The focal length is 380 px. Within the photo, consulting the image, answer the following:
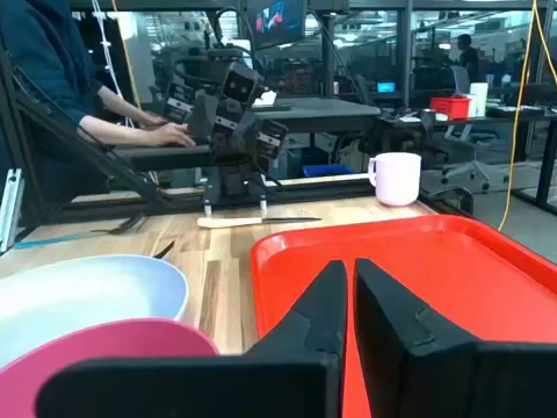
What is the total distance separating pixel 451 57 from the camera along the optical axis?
383.9 centimetres

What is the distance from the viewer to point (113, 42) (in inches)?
147.44

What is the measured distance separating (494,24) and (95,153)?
173.20 inches

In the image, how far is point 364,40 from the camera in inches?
153.59

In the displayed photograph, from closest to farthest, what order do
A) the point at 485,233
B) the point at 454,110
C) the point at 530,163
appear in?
the point at 485,233, the point at 454,110, the point at 530,163

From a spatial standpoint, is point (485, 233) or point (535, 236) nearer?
point (485, 233)

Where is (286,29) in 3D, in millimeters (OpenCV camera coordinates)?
(27, -579, 1214)

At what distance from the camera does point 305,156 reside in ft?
12.706

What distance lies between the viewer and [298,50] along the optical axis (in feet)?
10.921

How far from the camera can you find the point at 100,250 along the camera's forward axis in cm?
62.1

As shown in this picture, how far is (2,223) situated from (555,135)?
371.5cm

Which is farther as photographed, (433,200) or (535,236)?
(535,236)

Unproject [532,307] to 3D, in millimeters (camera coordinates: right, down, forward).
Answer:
(277, 107, 385)

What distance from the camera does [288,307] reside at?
423 millimetres

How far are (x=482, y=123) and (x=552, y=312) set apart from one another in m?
2.754

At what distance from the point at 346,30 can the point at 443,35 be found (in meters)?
1.027

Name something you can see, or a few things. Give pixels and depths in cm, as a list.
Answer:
- tray [455,292]: 42.2 cm
- knife [258,221]: 68.8 cm
- lavender mug [397,179]: 71.3 cm

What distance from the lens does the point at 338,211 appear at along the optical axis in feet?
2.353
